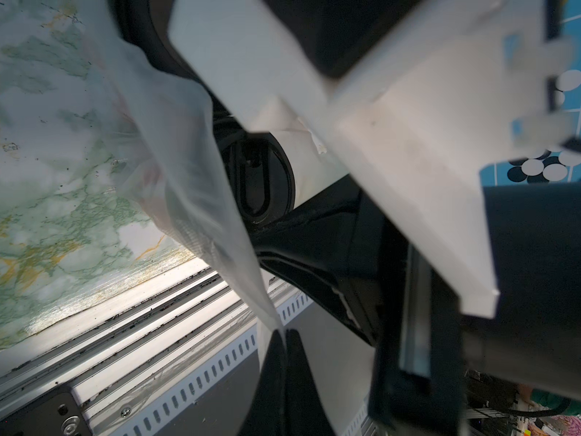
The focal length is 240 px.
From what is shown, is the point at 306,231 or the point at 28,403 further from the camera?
the point at 28,403

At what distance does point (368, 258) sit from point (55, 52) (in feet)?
1.04

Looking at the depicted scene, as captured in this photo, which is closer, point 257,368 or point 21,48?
point 21,48

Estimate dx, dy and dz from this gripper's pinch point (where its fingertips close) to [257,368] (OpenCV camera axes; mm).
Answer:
(-51, 187, 317)

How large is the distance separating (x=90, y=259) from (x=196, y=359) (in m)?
0.19

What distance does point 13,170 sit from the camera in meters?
0.20

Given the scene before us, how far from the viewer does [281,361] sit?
0.256ft

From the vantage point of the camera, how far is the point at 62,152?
0.22m

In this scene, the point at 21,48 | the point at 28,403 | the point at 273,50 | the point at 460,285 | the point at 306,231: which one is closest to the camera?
the point at 273,50

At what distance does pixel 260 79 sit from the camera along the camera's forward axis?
0.04 m

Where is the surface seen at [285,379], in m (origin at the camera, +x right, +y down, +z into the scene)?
(-0.001, 0.043, 0.072)

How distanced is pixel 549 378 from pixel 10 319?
356mm

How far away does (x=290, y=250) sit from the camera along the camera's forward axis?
10.4 centimetres

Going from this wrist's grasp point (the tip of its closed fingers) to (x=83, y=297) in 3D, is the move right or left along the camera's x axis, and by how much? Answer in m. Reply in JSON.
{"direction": "left", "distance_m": 0.212}

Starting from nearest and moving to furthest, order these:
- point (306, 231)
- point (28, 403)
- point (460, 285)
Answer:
point (460, 285) < point (306, 231) < point (28, 403)

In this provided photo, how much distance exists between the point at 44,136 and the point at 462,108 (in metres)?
0.31

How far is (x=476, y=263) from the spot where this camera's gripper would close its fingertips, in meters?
0.07

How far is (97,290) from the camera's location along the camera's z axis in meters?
0.26

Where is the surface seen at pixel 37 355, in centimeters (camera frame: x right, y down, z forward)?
(-24.5, 12.4, 23.1)

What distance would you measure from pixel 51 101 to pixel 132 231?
0.447 ft

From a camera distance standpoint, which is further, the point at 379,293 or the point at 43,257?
the point at 43,257

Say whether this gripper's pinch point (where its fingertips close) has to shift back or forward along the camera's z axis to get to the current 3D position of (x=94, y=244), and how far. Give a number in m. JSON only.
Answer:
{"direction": "forward", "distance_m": 0.151}

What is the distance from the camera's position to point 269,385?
6.9 centimetres

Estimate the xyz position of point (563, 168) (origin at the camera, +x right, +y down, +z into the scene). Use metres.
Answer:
(0.580, -0.099, 0.542)

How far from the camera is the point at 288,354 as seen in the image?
81mm

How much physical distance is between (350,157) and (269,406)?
0.06 meters

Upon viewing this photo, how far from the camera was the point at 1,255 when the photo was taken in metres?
0.20
